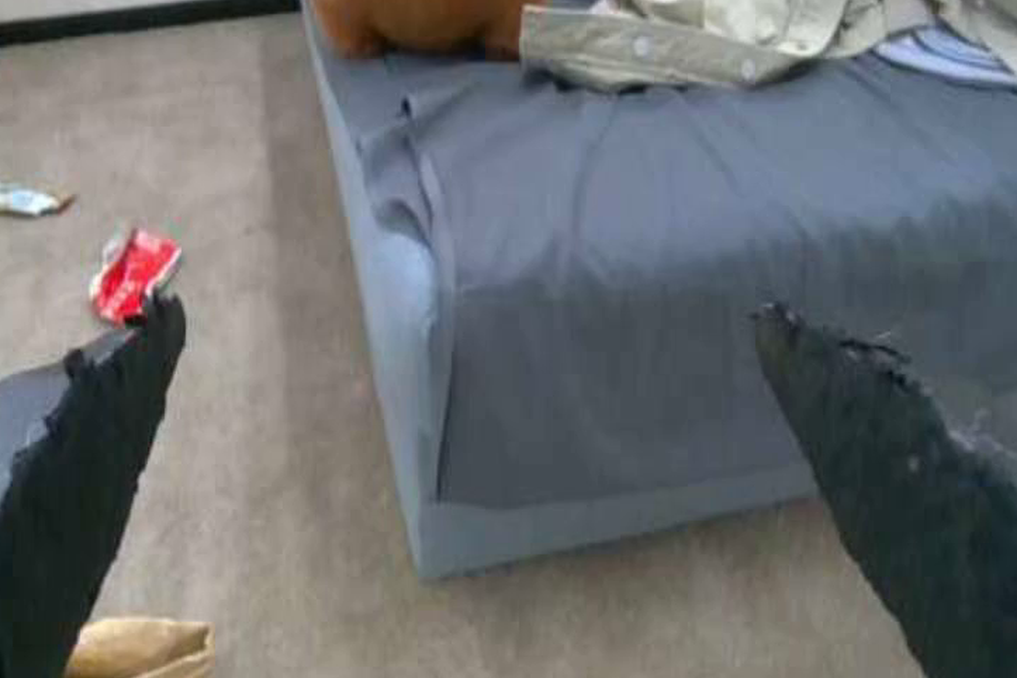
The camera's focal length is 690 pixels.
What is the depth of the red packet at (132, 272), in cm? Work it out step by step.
Physical span ≈ 15.2 cm
Edge pixels: (108, 321), (152, 233)
Span in pixels = √((152 - 108)² + (321 - 233)²) = 98 px
Distance from the camera = focal length × physical span / span in pixels = 690 × 15.2 / 98 = 107.0 cm
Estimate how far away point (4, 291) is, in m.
1.050
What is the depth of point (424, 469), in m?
0.626
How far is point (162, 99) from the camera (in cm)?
152.4
